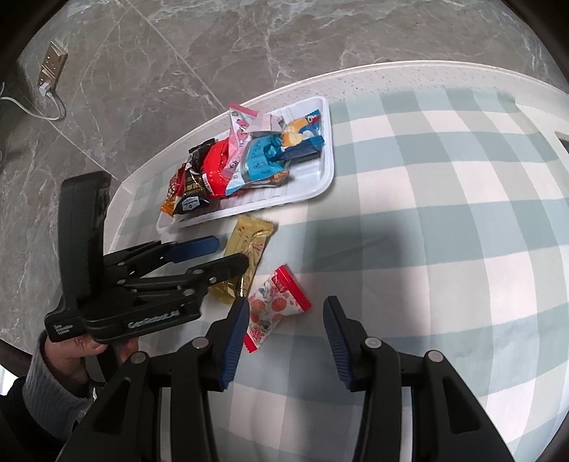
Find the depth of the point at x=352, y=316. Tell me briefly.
Relative to the camera, the point at x=352, y=316 sits at a depth of 6 inches.
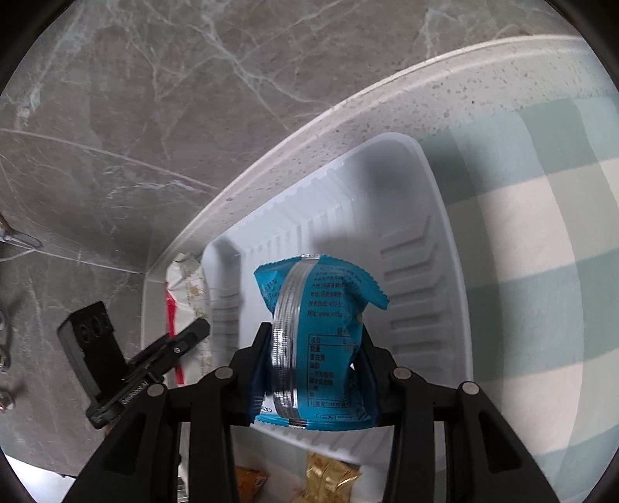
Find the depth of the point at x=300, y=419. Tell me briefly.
Relative to the camera, the point at x=300, y=419 sits at a depth of 3 inches.
